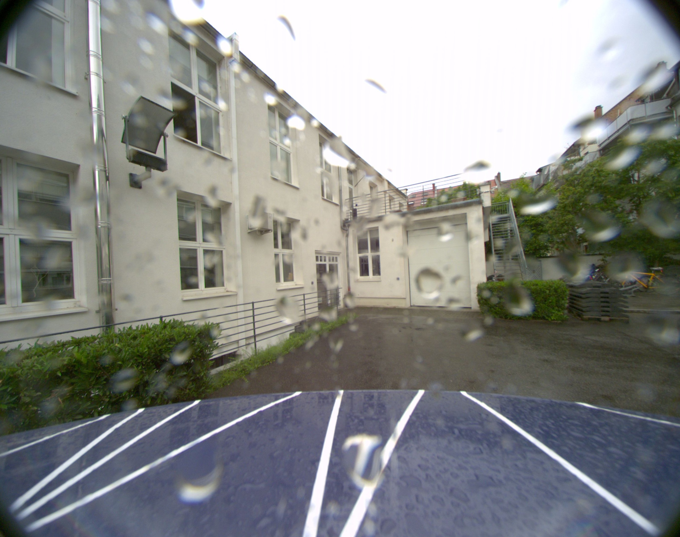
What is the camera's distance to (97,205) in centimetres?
396

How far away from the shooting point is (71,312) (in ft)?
13.3

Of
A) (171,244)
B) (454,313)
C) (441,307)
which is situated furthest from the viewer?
(441,307)

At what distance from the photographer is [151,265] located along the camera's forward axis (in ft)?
15.7

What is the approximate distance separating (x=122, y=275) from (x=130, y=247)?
0.55 m

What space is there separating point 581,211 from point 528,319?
10.6 metres

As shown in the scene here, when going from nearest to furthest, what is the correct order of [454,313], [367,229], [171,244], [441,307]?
[171,244] → [454,313] → [441,307] → [367,229]

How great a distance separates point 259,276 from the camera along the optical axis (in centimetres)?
701

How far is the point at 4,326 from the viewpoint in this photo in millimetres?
3482

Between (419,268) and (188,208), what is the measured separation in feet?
28.2

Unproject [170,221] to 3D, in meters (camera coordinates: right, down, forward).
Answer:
(-3.65, -1.06, 5.11)

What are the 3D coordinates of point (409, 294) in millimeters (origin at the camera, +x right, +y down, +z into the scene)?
(3014, 1015, 10545)

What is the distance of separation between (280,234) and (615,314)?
9493 mm

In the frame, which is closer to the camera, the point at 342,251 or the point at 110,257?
the point at 110,257

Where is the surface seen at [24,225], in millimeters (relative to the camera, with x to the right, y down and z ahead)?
(-7289, -1047, 5500)

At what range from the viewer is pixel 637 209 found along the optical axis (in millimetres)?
11805

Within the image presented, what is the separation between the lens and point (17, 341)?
339 cm

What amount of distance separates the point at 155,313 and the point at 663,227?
844 inches

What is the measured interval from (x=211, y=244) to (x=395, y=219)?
699 centimetres

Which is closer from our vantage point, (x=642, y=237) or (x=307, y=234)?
(x=307, y=234)

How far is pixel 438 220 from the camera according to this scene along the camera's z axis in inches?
369

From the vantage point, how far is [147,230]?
187 inches
